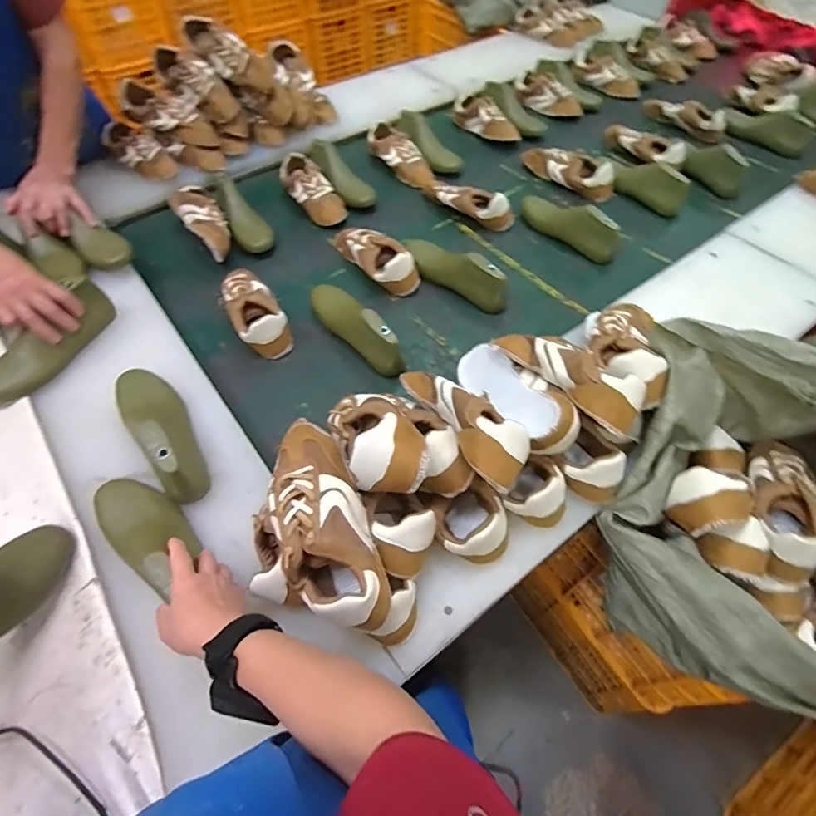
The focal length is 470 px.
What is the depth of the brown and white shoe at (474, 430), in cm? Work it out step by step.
Opposite edges: (402, 374), (514, 486)
True size parallel to the image plane ≈ 19.2 cm
Size in pixels = √((514 − 402)² + (486 − 374)²) = 158 px
Distance from the camera = focal length × true size ÷ size in pixels = 470 × 19.2 ÷ 158 = 57.1 cm
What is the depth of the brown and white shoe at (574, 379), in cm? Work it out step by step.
Opposite edges: (505, 335), (633, 441)
True size parallel to the image plane ≈ 21.8 cm
Size in pixels = √((633 − 505)² + (441 − 335)²) = 166 px
Distance from the camera = focal length × true size ÷ size in pixels = 470 × 21.8 ÷ 166 = 61.7 cm
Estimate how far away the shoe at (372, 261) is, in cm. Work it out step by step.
Opposite edges: (341, 230), (416, 290)
True size parallel to the image plane ≈ 19.5 cm
Size in pixels = √((416 − 341)² + (290 − 230)²) = 96 px
Distance from the camera = focal length × true size ÷ size in pixels = 470 × 19.5 ÷ 96 = 95.5 cm
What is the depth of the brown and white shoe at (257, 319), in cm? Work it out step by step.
Opposite edges: (230, 272), (282, 357)
True size parallel to the image plane ≈ 18.2 cm
Size in pixels = √((282 − 230)² + (357 − 272)²) = 100 px
Distance from the camera = focal length × true size ÷ size in pixels = 470 × 18.2 ÷ 100 = 85.5 cm
